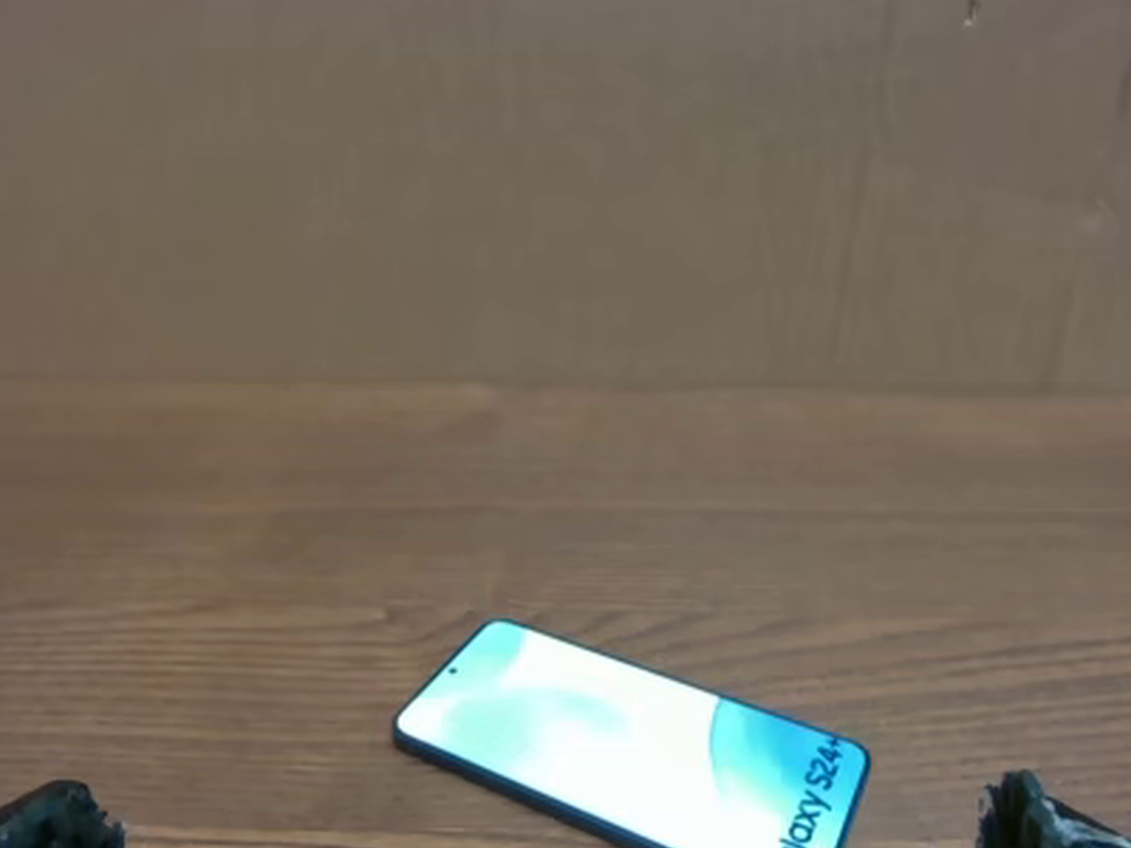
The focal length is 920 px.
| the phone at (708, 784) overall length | 15.7 cm |
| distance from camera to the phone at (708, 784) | 30.8 cm |
